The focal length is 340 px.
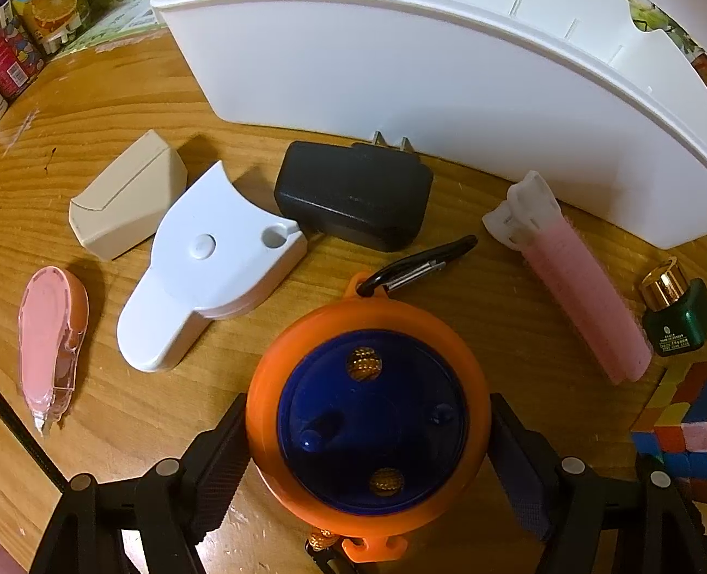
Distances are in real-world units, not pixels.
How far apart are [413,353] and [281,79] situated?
11.6 cm

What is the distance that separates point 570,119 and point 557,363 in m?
0.102

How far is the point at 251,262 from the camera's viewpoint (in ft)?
0.370

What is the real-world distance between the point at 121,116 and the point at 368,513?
0.820 feet

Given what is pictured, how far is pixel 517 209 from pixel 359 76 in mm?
78

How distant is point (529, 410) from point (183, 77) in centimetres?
27.2

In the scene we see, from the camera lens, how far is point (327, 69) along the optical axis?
0.351 ft

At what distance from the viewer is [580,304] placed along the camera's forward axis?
11.6cm

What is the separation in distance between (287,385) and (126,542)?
4.98 inches

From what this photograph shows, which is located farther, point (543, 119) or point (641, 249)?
point (641, 249)

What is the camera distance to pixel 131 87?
16.9 cm

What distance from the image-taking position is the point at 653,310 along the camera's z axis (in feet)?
0.406

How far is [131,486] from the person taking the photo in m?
0.060

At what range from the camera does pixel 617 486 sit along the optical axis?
2.07 inches

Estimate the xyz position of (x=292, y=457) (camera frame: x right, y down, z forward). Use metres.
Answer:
(-0.017, 0.045, 0.081)

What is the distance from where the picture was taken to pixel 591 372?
12.5 centimetres

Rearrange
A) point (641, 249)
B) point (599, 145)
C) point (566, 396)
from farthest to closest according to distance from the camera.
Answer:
1. point (641, 249)
2. point (566, 396)
3. point (599, 145)

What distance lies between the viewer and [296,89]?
0.121m

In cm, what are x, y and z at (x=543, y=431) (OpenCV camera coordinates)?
(8.1, 6.1, 11.7)

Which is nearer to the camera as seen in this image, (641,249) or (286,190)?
(286,190)

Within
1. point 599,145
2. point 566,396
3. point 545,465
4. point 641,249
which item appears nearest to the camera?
point 545,465

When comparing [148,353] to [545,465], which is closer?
[545,465]

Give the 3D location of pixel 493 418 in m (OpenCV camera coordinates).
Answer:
(0.043, 0.040, 0.091)
